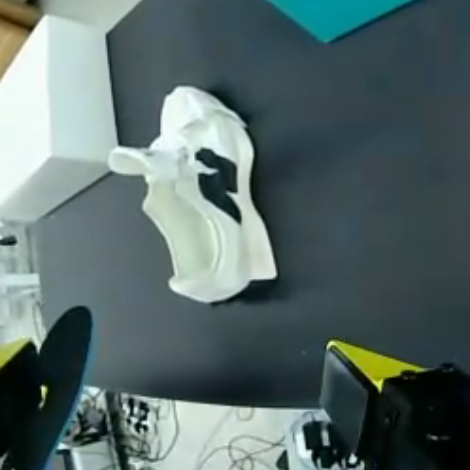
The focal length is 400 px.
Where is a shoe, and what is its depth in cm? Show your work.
Pixel: (195, 167)
Edges: (151, 220), (249, 171)
Span in pixels = √((249 − 151)² + (220 − 171)²) = 110 px
Physical span ≈ 13.3 cm
Depth = focal length × physical span ÷ span in pixels = 400 × 13.3 ÷ 110 = 48.4 cm
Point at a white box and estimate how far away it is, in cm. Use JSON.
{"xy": [50, 112], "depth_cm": 61.8}
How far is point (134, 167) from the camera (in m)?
0.443
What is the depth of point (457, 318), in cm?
30.6
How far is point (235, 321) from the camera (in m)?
0.501
